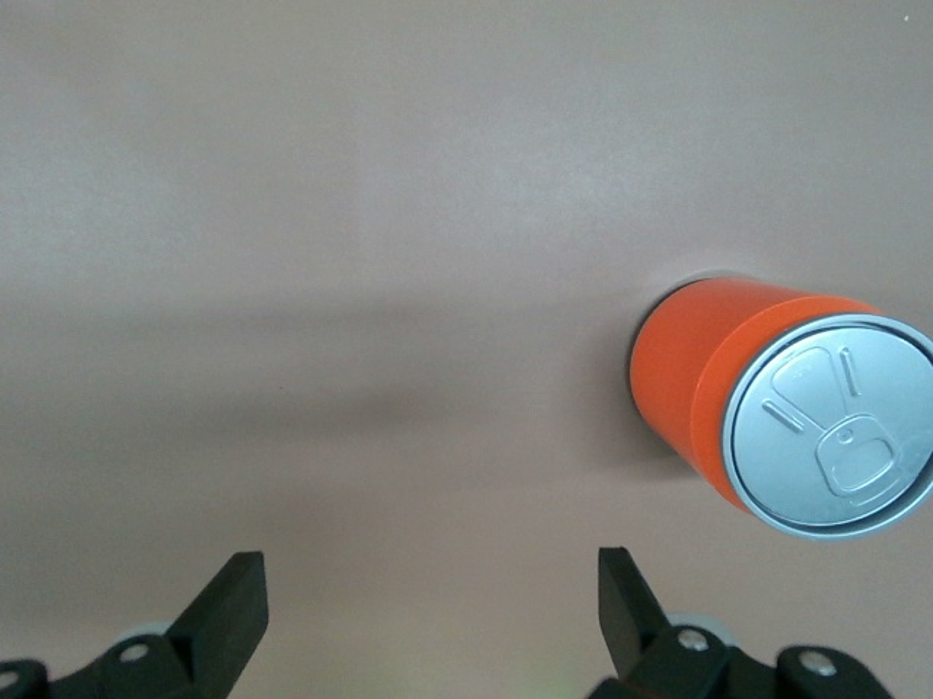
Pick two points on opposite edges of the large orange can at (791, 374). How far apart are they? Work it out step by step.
Real size ≈ 16.8 cm
Edges: (763, 519), (807, 292)
Size in the image = √((807 - 763)² + (519 - 292)²) = 231 px
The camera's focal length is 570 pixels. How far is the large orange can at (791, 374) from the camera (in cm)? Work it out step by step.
Depth = focal length × real size / size in the image = 570 × 16.8 / 231 = 41.5 cm
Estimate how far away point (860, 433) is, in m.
0.385
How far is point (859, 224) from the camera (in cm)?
55.5
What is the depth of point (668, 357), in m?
0.483
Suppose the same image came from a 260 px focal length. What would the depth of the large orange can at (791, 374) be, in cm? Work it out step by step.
Depth = focal length × real size / size in the image = 260 × 16.8 / 231 = 18.9 cm
